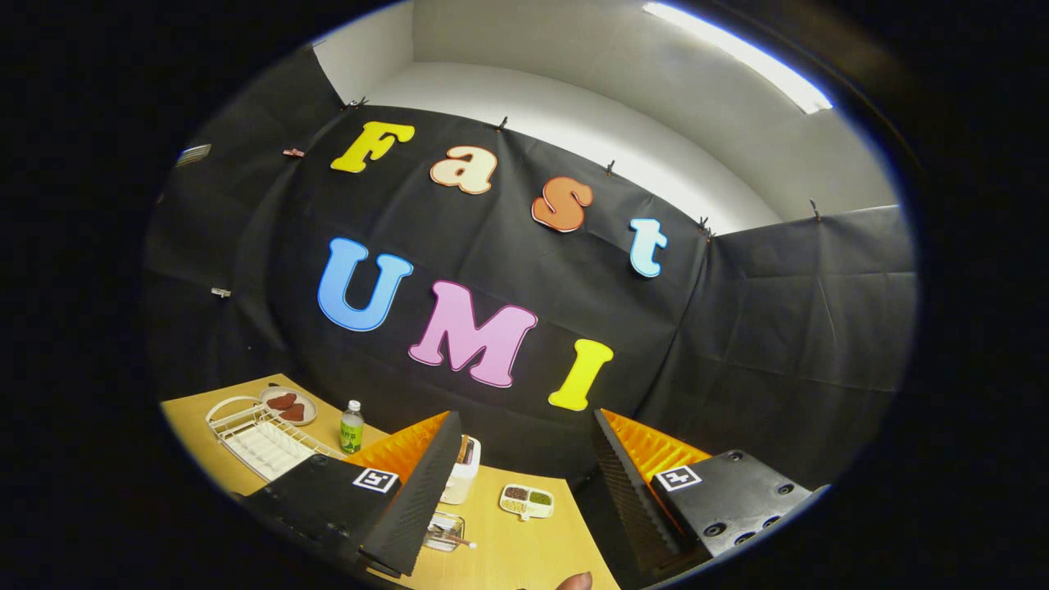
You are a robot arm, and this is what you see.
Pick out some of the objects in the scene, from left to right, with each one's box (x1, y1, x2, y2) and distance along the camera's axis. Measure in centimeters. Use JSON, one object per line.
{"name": "colorful letter cutout", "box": [318, 238, 413, 332], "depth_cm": 75.7}
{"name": "colorful letter cutout", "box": [331, 121, 415, 173], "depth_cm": 79.3}
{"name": "green bottle", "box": [340, 400, 364, 454], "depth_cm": 49.1}
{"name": "colorful letter cutout", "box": [409, 280, 538, 388], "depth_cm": 84.9}
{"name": "colorful letter cutout", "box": [430, 146, 497, 194], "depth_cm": 88.4}
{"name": "white plastic container", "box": [440, 437, 481, 505], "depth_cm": 46.7}
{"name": "colorful letter cutout", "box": [531, 177, 593, 233], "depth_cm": 93.5}
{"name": "colorful letter cutout", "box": [548, 339, 614, 411], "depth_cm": 92.0}
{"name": "colorful letter cutout", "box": [630, 218, 668, 278], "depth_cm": 98.9}

